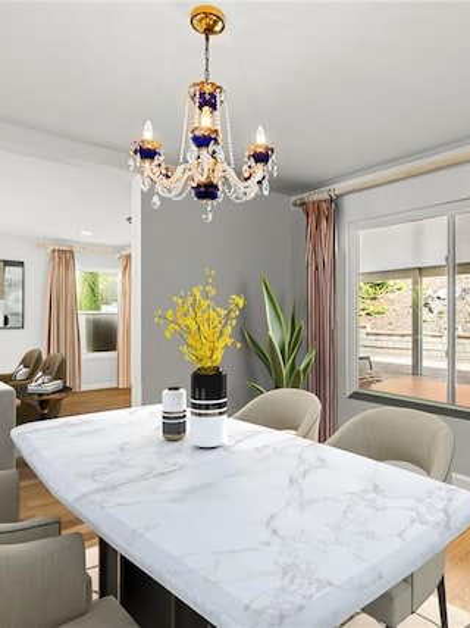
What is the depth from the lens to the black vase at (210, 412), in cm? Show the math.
Opposite edges: (208, 367), (208, 449)
Actual size across the line of sight ~ 28.0 cm
Size in pixels = 449 - 367 = 82 px
Focal length ~ 460 px
Distance = focal length * actual size / size in pixels = 460 * 28.0 / 82 = 157.1 cm
